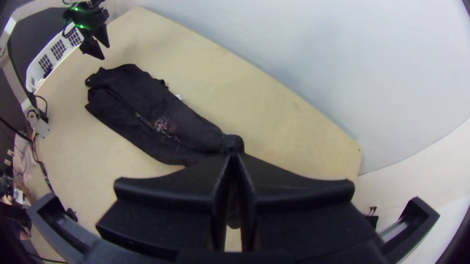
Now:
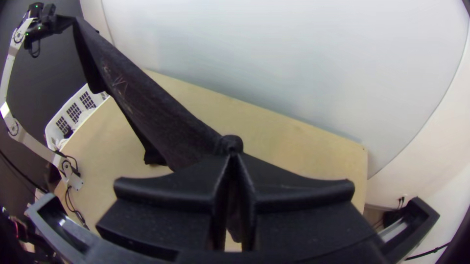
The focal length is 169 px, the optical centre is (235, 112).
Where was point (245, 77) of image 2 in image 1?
[248, 30]
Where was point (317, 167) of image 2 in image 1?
[306, 156]
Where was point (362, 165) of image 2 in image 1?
[353, 167]
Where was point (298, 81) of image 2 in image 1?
[310, 51]
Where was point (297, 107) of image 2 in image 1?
[300, 81]
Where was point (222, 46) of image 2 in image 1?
out of view
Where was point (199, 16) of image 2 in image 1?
out of view
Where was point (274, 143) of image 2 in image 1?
[265, 115]
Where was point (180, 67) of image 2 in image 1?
[177, 8]
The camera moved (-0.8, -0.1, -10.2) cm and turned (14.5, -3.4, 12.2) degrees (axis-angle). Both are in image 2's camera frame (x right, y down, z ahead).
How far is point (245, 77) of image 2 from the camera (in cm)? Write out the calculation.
Same point in image 1: (248, 30)
Lens distortion: too large to triangulate
Estimated depth ≈ 66.6 cm
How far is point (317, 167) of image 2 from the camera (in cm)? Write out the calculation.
Same point in image 1: (306, 156)
Lens distortion: too large to triangulate
Estimated depth ≈ 47.2 cm
